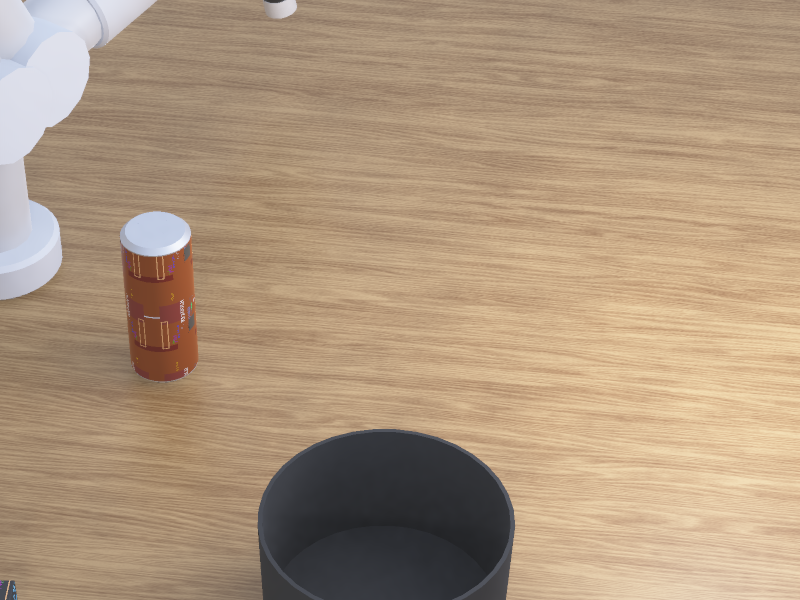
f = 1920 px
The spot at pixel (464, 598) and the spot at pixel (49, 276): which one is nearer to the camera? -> spot at pixel (464, 598)
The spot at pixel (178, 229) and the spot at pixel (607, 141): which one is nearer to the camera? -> spot at pixel (178, 229)
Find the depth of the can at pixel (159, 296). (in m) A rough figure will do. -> 1.4
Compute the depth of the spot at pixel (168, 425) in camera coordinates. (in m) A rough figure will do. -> 1.5
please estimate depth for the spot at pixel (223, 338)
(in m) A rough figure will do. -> 1.5
